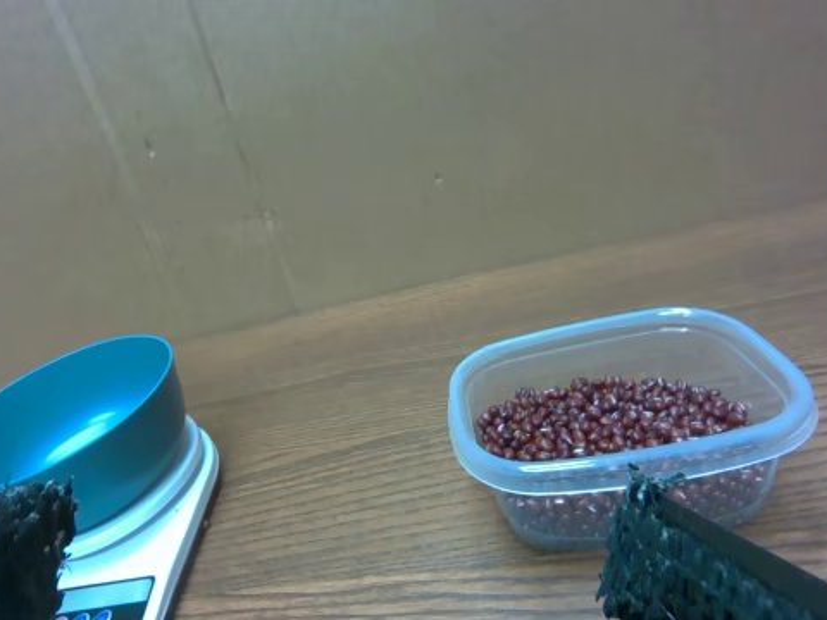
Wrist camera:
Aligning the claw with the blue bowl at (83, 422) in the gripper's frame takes 21.4 centimetres to the left and 20.1 centimetres down.
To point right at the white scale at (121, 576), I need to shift 13.4 centimetres to the left and 21.1 centimetres down.
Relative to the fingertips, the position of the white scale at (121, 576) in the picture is lower.
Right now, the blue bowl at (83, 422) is 41.8 centimetres from the gripper tips.
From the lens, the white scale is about 32.9 centimetres away.
